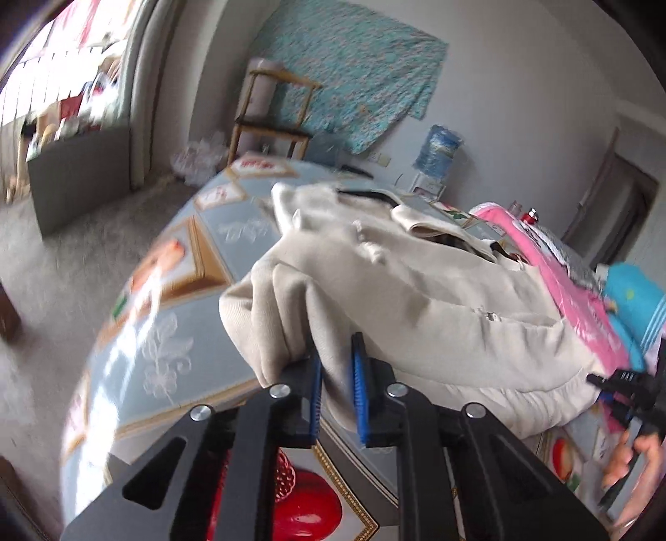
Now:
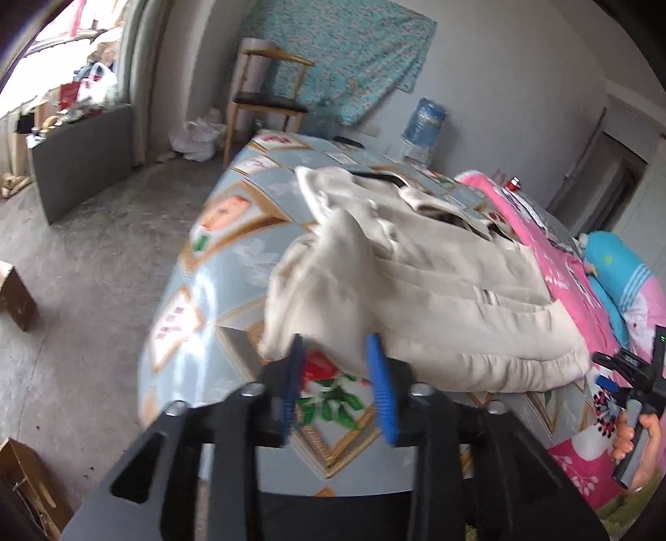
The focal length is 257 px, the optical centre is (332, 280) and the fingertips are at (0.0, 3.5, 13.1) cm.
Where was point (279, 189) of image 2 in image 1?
[233, 231]
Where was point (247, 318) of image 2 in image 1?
[137, 444]
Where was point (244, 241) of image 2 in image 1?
[157, 316]
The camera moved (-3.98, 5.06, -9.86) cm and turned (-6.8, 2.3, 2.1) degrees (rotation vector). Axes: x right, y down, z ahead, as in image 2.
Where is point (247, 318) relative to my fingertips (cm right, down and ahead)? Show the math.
Match in image 1: (137, 444)
Lens distortion: too large to triangulate
Depth ≈ 18.7 cm
Right of the camera ≈ -6.5 cm
Down from the camera ≈ 2.9 cm
Offset = (right, down, depth) - fingertips = (-6.5, 2.9, 18.7) - (0.0, 3.5, 13.1) = (-6.5, -0.6, 5.6) cm
Between the fingers? no
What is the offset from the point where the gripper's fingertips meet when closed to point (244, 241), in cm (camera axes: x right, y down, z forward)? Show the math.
Match in image 1: (157, 316)
Lens distortion: too large to triangulate
Depth ≈ 24.3 cm
Right of the camera ≈ -8.8 cm
Down from the camera ≈ -3.8 cm
Offset = (right, down, depth) - fingertips = (-8.8, -3.8, 24.3) - (0.0, 3.5, 13.1) = (-8.8, -7.3, 11.2) cm
Between the fingers? no
